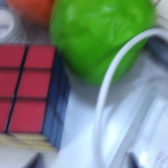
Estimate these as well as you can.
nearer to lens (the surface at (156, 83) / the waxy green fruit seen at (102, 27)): the waxy green fruit seen at (102, 27)
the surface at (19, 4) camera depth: 16.5 centimetres
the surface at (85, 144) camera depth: 15.5 centimetres
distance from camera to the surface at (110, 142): 15.4 centimetres
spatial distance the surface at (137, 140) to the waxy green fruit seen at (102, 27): 9.1 centimetres
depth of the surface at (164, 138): 15.0 centimetres
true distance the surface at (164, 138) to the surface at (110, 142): 4.2 centimetres
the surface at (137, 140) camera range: 15.1 centimetres
